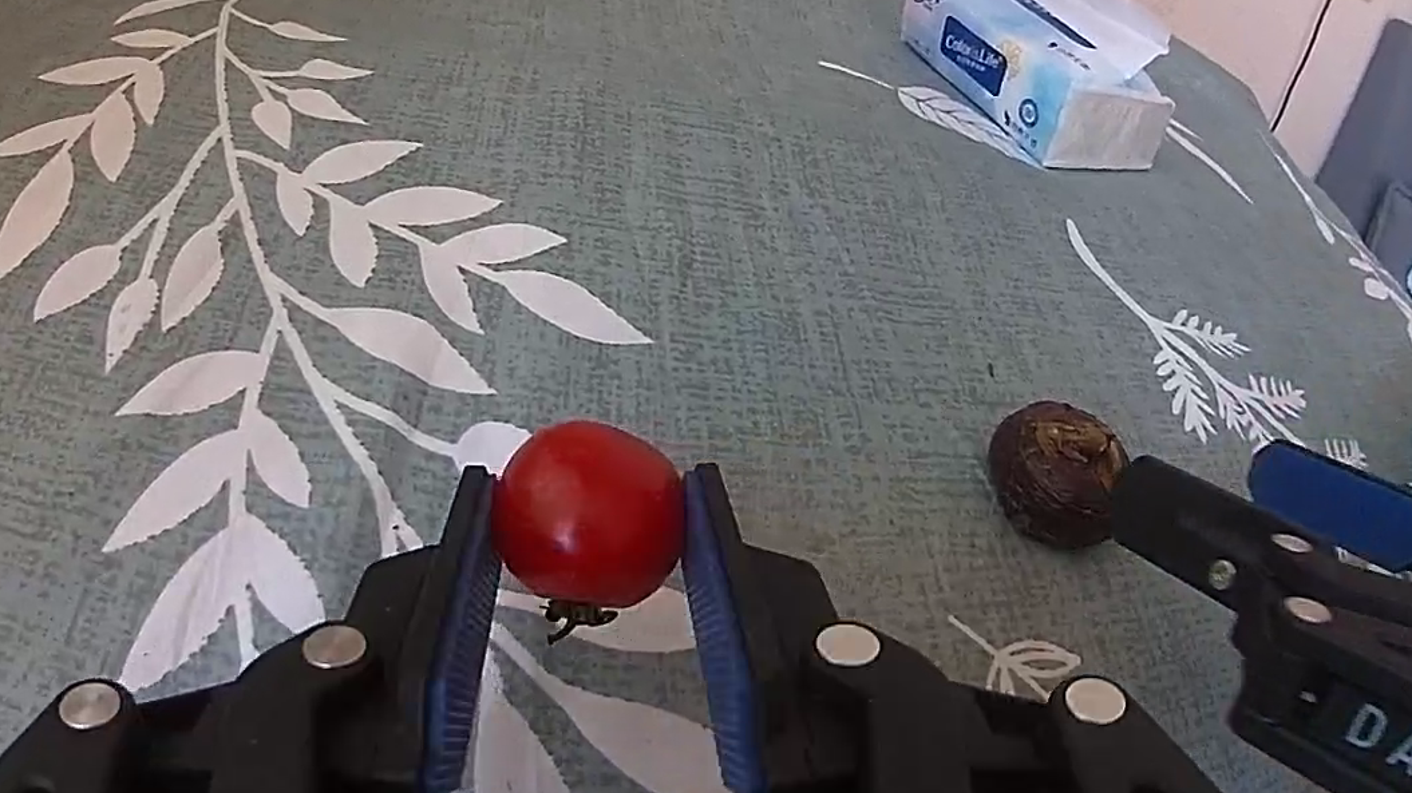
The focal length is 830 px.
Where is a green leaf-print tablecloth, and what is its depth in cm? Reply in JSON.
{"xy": [279, 228], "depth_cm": 21.5}
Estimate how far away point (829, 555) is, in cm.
16.6
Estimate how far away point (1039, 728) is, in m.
0.063
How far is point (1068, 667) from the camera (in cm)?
14.7
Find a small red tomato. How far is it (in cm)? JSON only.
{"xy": [590, 510], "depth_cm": 10.5}
